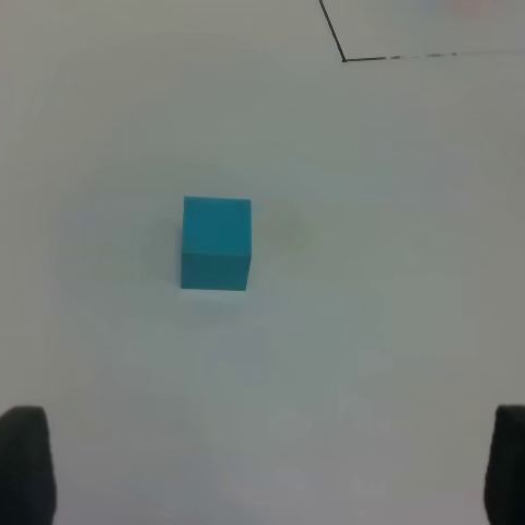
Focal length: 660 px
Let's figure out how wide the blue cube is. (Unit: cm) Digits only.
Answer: 3.7
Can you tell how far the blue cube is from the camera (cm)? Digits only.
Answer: 37.1
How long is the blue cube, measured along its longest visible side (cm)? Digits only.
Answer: 5.3
